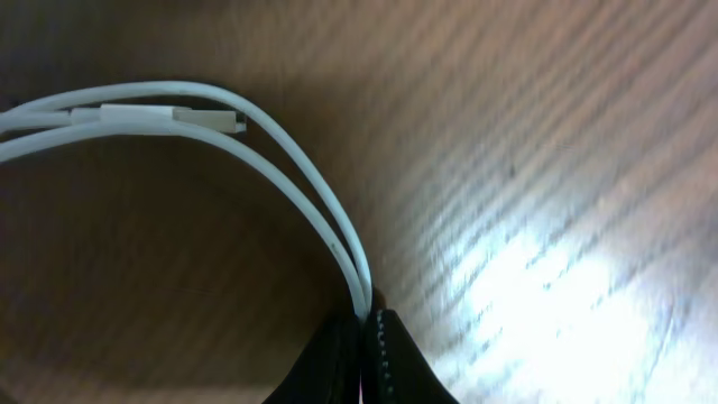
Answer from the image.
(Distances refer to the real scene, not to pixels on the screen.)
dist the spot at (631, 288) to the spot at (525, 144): 5.0 cm
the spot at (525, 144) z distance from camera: 8.8 cm
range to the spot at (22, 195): 8.6 cm
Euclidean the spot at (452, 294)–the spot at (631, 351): 5.5 cm
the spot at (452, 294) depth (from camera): 9.5 cm
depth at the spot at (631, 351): 10.1 cm
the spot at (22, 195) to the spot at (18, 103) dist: 2.2 cm
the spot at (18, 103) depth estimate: 8.2 cm
